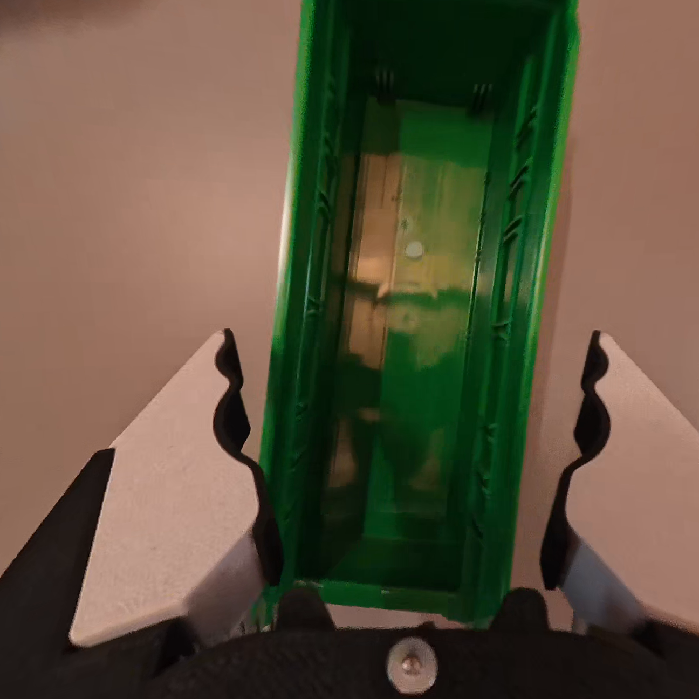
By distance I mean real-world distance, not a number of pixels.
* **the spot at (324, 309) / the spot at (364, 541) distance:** 14.6 centimetres.
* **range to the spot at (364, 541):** 26.4 centimetres.
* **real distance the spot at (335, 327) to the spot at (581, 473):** 19.0 centimetres.
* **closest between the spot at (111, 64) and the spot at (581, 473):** The spot at (581, 473).
